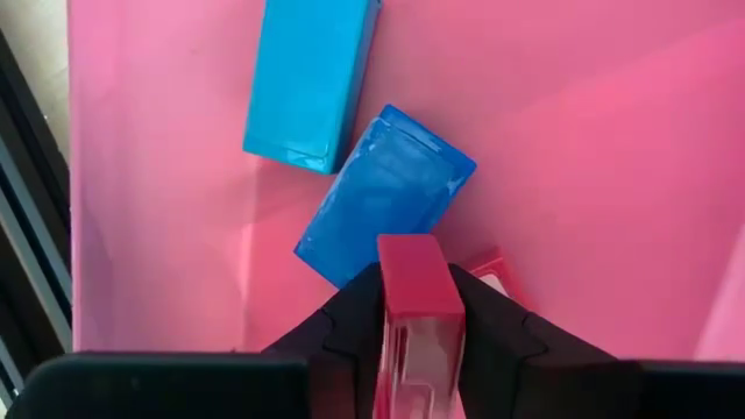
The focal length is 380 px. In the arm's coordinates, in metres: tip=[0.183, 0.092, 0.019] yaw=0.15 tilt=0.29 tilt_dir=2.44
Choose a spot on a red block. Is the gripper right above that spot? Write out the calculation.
Red block: pixel (413, 291)
Spot straight below the gripper: (410, 279)
Gap right in the picture: about 0.003 m
Gap up in the picture: about 0.005 m (measured in the arm's xy plane; from this camera angle, the point appears below the landing spot)
Picture right, in the arm's axes = (cos(yaw), sin(yaw)) = (cos(0.15), sin(0.15)) = (0.989, 0.149)
Picture up, in the arm's axes = (-sin(yaw), cos(yaw)) = (-0.149, 0.989)
Move = gap right * picture right + gap up * picture up = 0.003 * (0.989, 0.149) + 0.005 * (-0.149, 0.989) = (0.002, 0.005) m
Goal = tip + move = (0.183, 0.092) + (0.002, 0.005) = (0.185, 0.097) m
Length of the move = sqrt(0.002^2 + 0.005^2) = 0.005 m
Lined up (within 0.02 m)? 0.005 < 0.02, so yes
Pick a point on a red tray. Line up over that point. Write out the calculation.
Red tray: pixel (582, 175)
Spot straight below the gripper: (410, 279)
Gap right in the picture: about 0.054 m
Gap up in the picture: about 0.029 m
Picture right, in the arm's axes = (cos(yaw), sin(yaw)) = (cos(0.15), sin(0.15)) = (0.989, 0.149)
Picture up, in the arm's axes = (-sin(yaw), cos(yaw)) = (-0.149, 0.989)
Move = gap right * picture right + gap up * picture up = 0.054 * (0.989, 0.149) + 0.029 * (-0.149, 0.989) = (0.049, 0.037) m
Goal = tip + move = (0.183, 0.092) + (0.049, 0.037) = (0.232, 0.129) m
Length of the move = sqrt(0.049^2 + 0.037^2) = 0.061 m
Already lined up (within 0.02 m)? 0.061 >= 0.02, so no
